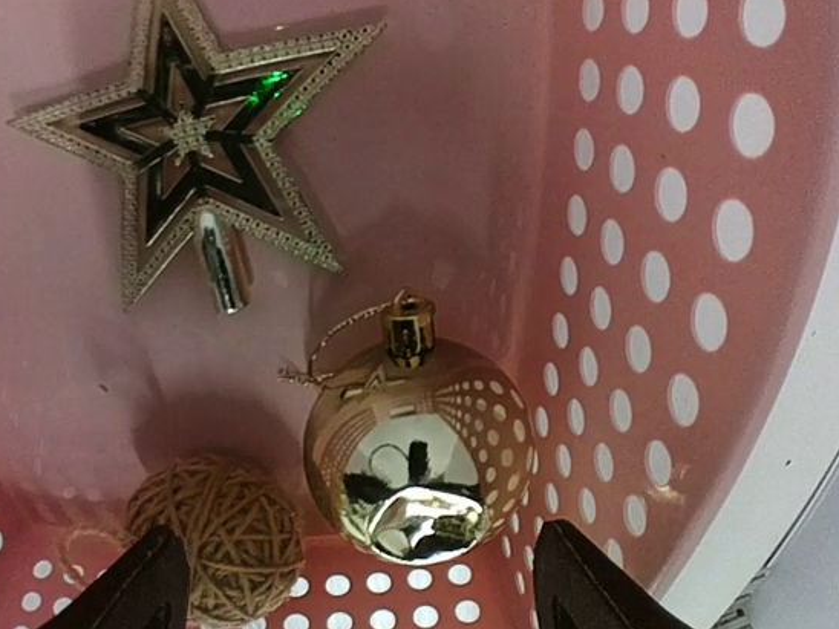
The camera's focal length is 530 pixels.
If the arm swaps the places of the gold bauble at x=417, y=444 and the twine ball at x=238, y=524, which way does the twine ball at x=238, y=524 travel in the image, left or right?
right

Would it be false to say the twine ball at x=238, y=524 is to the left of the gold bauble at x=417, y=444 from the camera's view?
no

